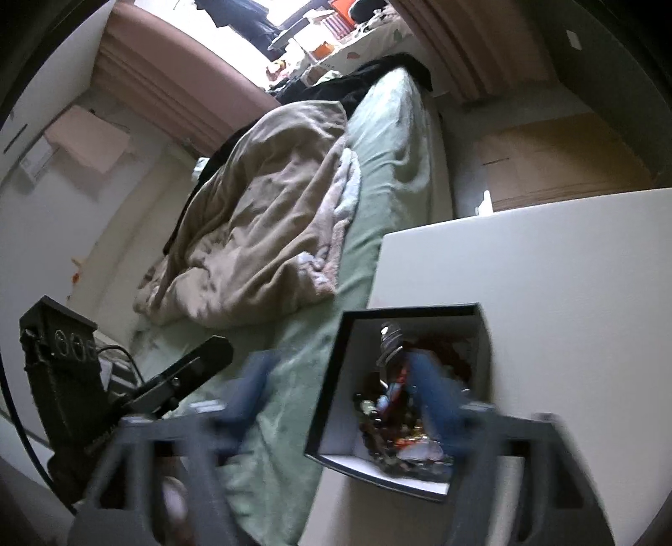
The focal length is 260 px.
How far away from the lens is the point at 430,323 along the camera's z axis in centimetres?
16.3

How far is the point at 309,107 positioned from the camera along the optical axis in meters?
0.509

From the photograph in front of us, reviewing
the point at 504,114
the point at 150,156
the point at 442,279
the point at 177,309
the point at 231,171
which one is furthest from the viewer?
the point at 150,156

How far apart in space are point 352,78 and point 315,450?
1.097 meters

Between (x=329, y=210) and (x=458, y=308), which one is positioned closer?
(x=458, y=308)

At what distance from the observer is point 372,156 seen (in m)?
0.448

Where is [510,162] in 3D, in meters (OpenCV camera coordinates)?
(0.640, -0.476, 0.731)

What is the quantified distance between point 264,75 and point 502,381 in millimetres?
2655

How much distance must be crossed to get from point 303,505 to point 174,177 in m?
2.404

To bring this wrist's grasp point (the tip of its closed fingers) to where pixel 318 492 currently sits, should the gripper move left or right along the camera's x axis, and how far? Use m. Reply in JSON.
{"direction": "left", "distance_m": 0.021}

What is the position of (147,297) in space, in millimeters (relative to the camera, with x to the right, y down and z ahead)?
(-1053, 44, 1133)

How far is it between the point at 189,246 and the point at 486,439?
87.3 centimetres

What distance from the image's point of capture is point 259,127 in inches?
20.30

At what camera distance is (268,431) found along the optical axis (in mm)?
258

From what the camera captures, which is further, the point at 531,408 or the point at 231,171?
the point at 231,171

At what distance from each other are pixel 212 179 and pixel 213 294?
43.3 centimetres

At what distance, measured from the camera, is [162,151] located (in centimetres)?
165.0

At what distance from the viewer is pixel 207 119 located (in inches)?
56.64

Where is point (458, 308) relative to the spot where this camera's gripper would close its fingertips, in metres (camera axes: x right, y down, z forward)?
(0.068, -0.025, 0.011)

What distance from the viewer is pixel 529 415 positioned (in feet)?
0.398

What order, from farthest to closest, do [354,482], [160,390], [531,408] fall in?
[354,482] → [531,408] → [160,390]

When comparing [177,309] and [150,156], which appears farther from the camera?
[150,156]

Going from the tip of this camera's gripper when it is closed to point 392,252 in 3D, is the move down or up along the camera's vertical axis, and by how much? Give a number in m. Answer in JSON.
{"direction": "up", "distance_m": 0.076}

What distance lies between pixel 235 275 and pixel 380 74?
3.153 ft

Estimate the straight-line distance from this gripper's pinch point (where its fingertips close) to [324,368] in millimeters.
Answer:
144

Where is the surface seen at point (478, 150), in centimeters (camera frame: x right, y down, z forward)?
(58.5, -58.5, 86.1)

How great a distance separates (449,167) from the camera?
0.925 metres
